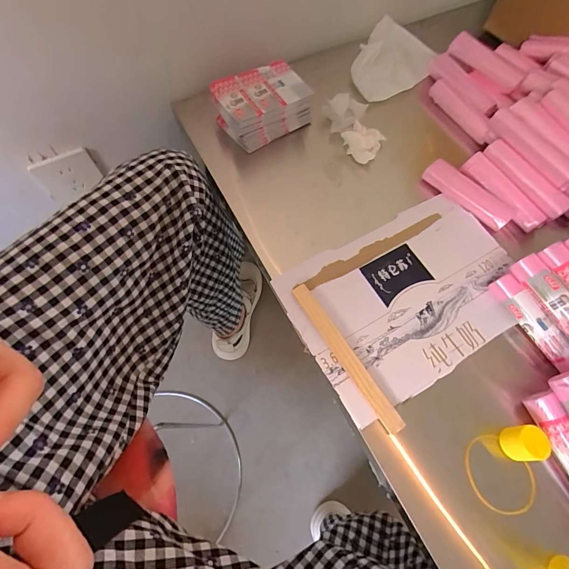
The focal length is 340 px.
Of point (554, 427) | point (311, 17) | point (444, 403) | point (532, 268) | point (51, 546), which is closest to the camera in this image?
point (51, 546)

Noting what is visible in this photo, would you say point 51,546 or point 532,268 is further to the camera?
point 532,268

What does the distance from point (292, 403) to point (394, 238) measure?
49.7cm

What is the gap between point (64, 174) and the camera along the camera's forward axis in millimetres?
527

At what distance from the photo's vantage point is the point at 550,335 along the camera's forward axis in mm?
351

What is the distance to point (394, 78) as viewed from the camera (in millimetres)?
529

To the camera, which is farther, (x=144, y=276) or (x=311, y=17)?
(x=311, y=17)

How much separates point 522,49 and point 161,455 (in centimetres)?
78.7

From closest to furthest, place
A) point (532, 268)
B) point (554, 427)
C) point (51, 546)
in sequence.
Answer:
point (51, 546), point (554, 427), point (532, 268)

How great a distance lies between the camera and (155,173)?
375mm

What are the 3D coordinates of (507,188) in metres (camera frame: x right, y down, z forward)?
(0.290, -0.126, 0.438)

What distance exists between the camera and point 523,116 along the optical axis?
0.433 meters

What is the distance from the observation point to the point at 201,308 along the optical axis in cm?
52.8

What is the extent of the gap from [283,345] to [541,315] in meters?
0.541

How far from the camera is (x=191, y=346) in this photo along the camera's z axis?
0.801m

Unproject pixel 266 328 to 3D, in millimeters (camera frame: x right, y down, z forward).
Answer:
(-46, 108, 832)

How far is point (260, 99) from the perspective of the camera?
17.56 inches

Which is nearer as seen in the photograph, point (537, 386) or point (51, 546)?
point (51, 546)

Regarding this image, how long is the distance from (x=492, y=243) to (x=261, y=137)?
33.2cm

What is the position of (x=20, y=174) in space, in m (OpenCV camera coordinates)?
(-0.392, -0.164, 0.498)

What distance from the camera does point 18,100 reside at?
41.6 centimetres

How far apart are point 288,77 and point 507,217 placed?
0.342 m

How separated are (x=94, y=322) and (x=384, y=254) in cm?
32.8
